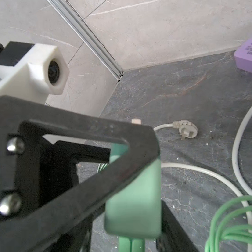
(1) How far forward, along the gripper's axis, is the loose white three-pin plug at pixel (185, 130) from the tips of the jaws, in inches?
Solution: approx. 7.5 inches
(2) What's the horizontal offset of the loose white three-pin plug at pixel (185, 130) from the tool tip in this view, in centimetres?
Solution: right 12.1 centimetres
